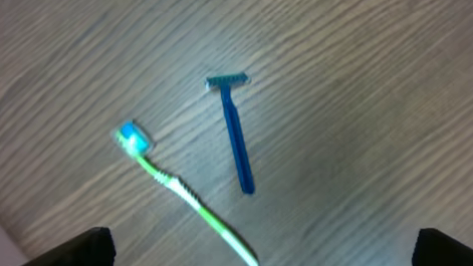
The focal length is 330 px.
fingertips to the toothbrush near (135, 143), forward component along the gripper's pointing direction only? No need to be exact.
around 198 mm
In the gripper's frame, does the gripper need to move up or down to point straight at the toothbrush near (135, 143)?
down
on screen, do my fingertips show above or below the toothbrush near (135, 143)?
below
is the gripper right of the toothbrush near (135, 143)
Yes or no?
yes
